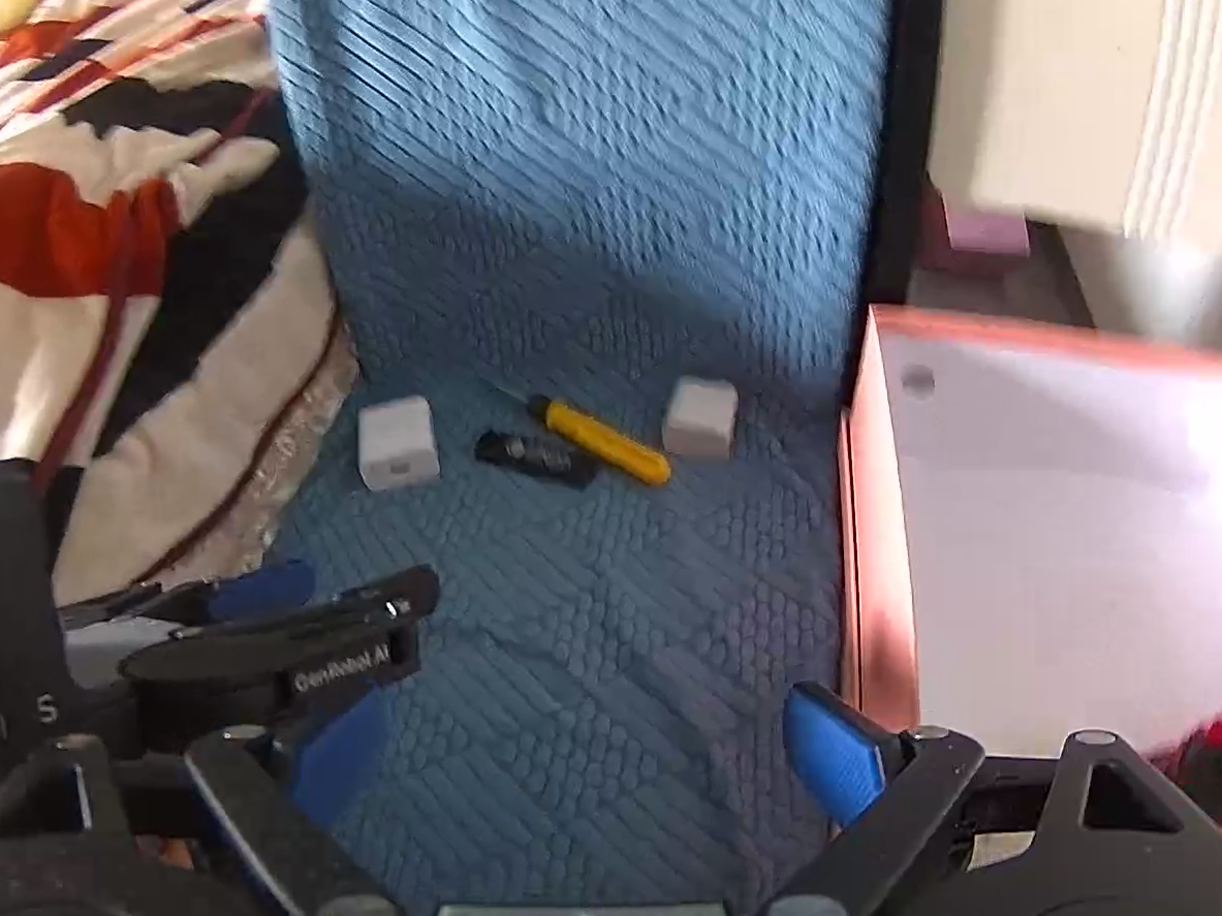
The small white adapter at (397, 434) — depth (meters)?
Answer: 0.507m
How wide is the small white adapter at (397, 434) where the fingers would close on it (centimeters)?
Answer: 5.2cm
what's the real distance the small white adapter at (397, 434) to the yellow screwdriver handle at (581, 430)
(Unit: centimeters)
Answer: 12.5cm
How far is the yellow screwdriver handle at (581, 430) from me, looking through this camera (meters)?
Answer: 0.504m
